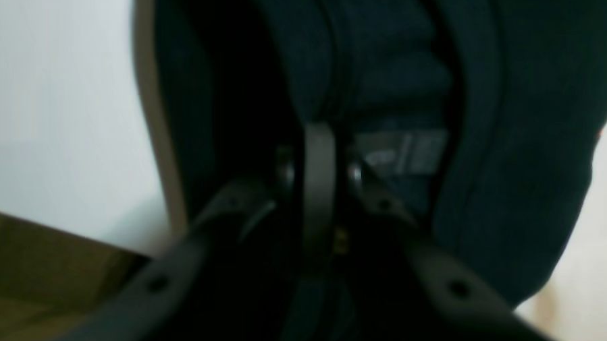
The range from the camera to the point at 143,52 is 13.5 cm.
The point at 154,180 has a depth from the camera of 15.0 cm.
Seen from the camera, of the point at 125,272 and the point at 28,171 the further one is the point at 125,272.
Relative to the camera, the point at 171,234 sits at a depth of 15.8 cm.
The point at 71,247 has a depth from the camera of 14.3 cm.
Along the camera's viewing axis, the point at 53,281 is 14.3 cm out.
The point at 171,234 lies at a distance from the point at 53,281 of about 4.6 cm.
